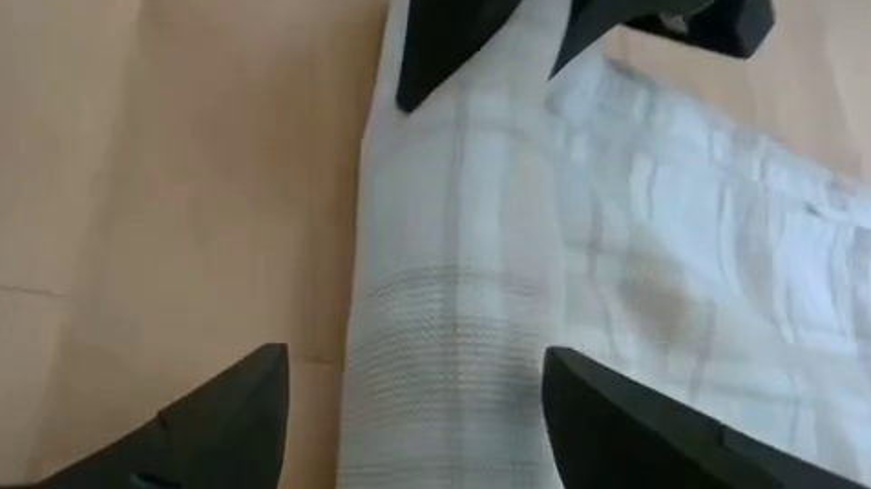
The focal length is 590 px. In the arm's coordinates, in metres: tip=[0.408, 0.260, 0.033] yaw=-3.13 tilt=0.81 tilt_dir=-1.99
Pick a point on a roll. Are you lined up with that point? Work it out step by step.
Roll: pixel (415, 373)
Where the gripper would land if lowered vertically: (369, 385)
Offset right in the image ≈ 0.007 m
Offset up in the image ≈ 0.002 m
Image right, in the arm's axes = (cos(yaw), sin(yaw)) = (cos(-3.13), sin(-3.13)) = (-1.000, -0.012)
Image up, in the arm's axes = (-sin(yaw), cos(yaw)) = (0.012, -1.000)
Move = offset right · image right + offset up · image up = 0.007 · (-1.000, -0.012) + 0.002 · (0.012, -1.000) = (-0.007, -0.002) m
New position = tip + move = (0.408, 0.260) + (-0.007, -0.002) = (0.401, 0.258) m
Length of the move = √((-0.007)² + (-0.002)²) = 0.007 m
Lined up (within 0.02 m)? 0.007 < 0.02, so yes
